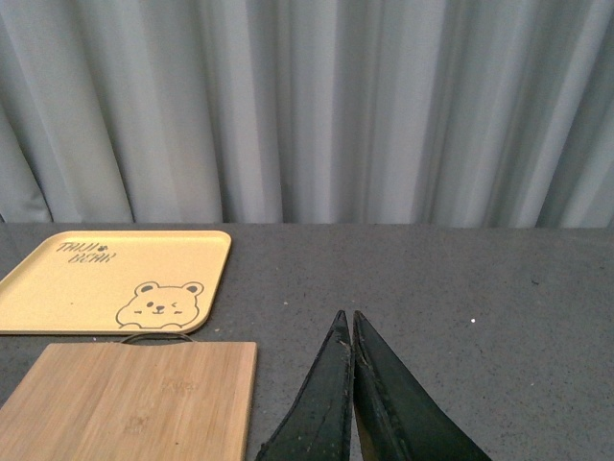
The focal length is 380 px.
The estimated depth of the surface at [505, 303] from the camera is 512 millimetres.
The segment joining the surface at [157, 356] and the surface at [174, 160] has a length of 335 millimetres.
Measured from the camera, the surface at [174, 160] sits behind the surface at [391, 370] by 551 millimetres.
In camera coordinates, the surface at [50, 208] has a depth of 706 millimetres.
Seen from the camera, the surface at [552, 153] lies at a depth of 616 millimetres.
The photo places the surface at [568, 342] at a depth of 455 millimetres.
